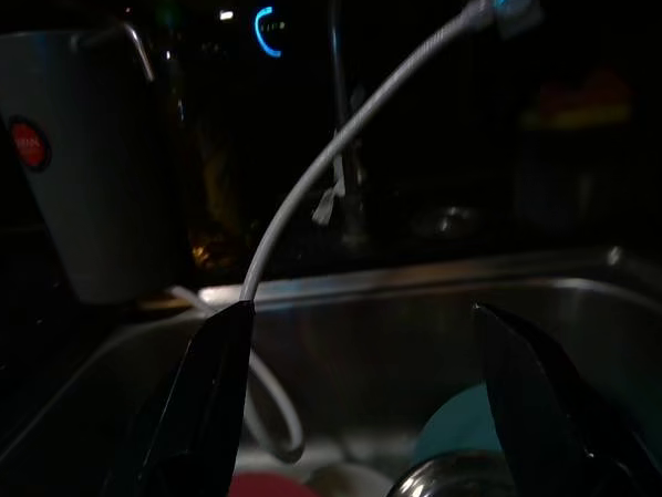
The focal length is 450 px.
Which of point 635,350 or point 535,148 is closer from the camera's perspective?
point 635,350

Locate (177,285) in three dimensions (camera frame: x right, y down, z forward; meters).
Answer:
(-0.157, 0.037, 0.459)

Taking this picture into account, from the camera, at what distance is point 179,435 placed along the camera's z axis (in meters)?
0.068

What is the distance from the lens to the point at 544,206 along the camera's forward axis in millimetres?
468

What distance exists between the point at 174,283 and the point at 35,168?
157 millimetres

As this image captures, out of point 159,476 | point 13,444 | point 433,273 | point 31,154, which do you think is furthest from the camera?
point 433,273

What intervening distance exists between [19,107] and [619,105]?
52.5 cm

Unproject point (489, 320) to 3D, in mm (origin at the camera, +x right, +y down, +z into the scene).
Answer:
(36, 16, 102)

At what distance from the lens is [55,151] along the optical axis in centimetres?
36.6

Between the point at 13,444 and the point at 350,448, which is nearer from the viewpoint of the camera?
the point at 13,444

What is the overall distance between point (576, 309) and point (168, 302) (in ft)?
1.305

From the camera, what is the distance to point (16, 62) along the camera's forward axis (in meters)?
0.348

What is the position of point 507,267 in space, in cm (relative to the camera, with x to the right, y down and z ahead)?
(17.4, 1.8, 44.6)

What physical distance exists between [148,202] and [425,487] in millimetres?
348

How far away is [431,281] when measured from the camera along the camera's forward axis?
0.448 meters

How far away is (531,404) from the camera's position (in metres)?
0.081

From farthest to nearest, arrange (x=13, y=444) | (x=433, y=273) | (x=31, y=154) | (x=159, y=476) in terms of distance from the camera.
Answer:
(x=433, y=273) → (x=31, y=154) → (x=13, y=444) → (x=159, y=476)

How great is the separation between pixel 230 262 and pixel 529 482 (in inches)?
16.84

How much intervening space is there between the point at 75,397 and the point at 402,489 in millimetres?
278

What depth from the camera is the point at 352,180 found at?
0.436m

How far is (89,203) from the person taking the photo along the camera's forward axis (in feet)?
1.266

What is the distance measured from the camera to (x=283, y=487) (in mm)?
333

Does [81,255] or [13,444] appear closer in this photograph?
[13,444]
